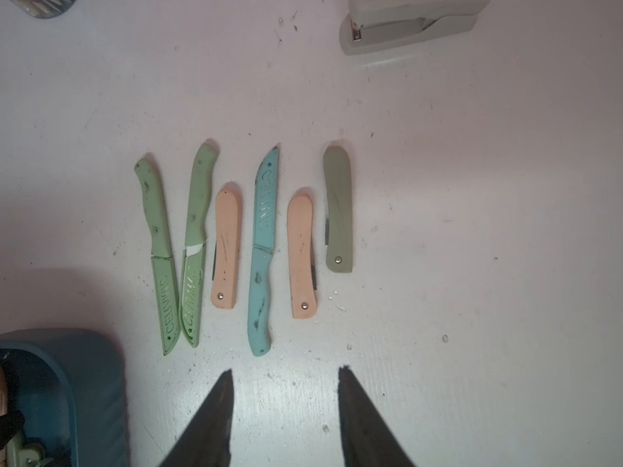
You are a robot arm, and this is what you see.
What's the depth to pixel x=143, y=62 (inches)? That's 10.0 in.
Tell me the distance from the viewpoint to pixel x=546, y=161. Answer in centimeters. Close to 23.8 cm.
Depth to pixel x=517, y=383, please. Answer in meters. Looks like 0.236 m.
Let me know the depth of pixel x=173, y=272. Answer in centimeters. Its depth is about 24.2 cm.
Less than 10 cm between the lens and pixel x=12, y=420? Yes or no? no
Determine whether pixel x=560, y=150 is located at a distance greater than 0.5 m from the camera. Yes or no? no
